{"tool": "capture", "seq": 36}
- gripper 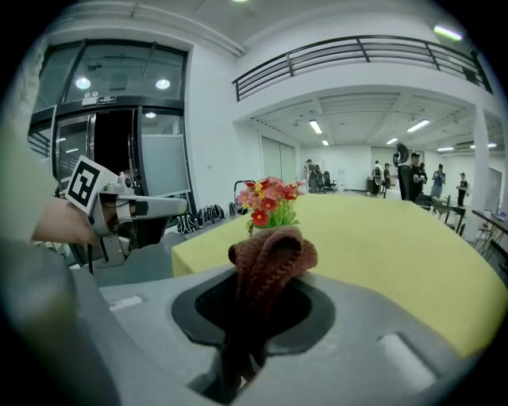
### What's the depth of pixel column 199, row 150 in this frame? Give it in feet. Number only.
7.4

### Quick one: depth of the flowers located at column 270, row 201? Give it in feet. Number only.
0.7

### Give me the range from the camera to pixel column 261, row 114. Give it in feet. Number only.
8.1

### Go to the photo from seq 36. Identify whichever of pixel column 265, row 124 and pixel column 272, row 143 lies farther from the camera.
pixel column 272, row 143

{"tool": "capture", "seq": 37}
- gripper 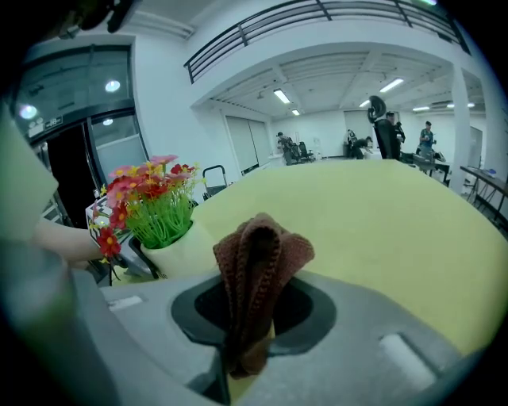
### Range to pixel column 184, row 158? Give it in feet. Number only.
7.4

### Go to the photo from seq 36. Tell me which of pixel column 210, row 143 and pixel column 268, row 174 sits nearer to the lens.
pixel column 210, row 143

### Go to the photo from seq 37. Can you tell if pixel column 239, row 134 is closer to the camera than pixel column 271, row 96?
No

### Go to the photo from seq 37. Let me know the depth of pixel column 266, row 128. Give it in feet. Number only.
18.5

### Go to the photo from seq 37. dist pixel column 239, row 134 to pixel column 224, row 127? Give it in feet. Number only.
3.3

